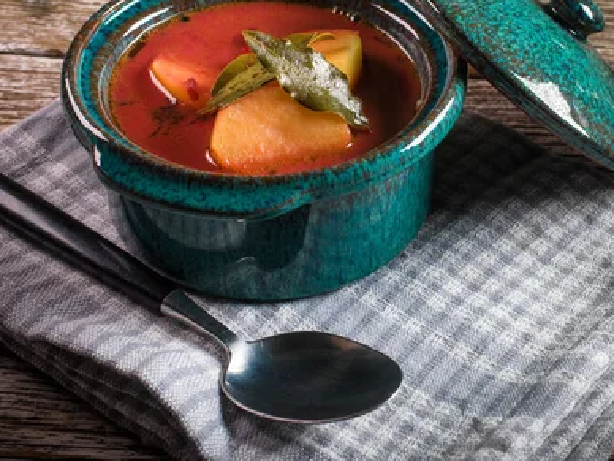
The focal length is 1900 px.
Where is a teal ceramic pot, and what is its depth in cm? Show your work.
Position in the image: (287, 206)
Opposite edges: (68, 118), (432, 162)
Size in pixels = sqrt((432 - 68)^2 + (162 - 118)^2) = 367 px
Actual size: about 13.8 cm
Depth = focal length * actual size / size in pixels = 1900 * 13.8 / 367 = 71.4 cm
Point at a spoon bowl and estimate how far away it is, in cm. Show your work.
Position in the image: (309, 377)
Opposite edges: (220, 376), (401, 379)
Size in pixels = sqrt((401 - 220)^2 + (379 - 376)^2) = 181 px
Actual size: about 6.5 cm
Depth = focal length * actual size / size in pixels = 1900 * 6.5 / 181 = 68.2 cm
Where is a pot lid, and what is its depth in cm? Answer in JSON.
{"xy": [538, 56], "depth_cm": 73.3}
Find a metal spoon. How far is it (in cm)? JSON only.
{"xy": [247, 368], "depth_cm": 69.0}
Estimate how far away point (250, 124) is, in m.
0.72
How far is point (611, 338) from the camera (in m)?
0.71
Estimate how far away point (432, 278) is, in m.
0.74
